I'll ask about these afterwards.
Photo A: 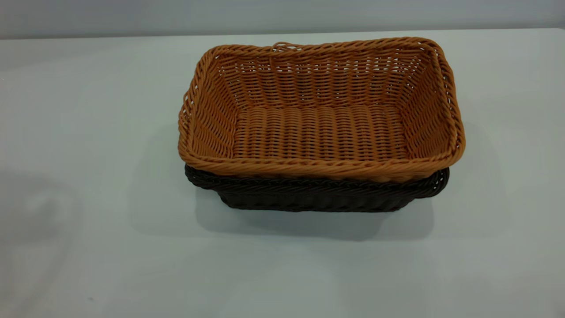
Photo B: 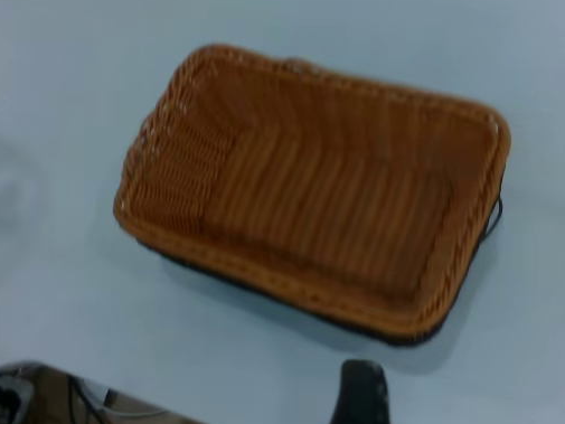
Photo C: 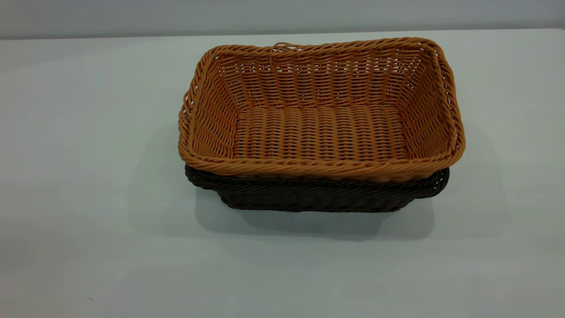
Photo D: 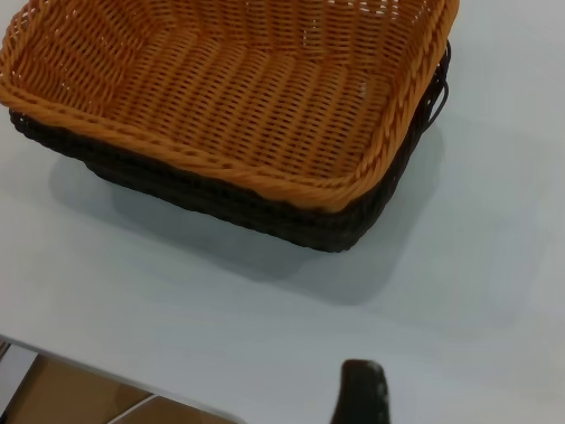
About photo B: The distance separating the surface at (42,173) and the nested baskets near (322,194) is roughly 33.3 cm.
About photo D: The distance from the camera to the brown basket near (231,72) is 58.2 cm.
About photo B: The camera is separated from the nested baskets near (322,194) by 65.0 cm.
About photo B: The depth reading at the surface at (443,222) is 61.2 cm.
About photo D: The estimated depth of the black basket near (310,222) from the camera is 45.4 cm.
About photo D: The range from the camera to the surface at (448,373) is 47.7 cm.
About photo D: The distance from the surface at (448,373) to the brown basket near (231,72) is 30.1 cm.
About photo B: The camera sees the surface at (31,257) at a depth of 73.6 cm.
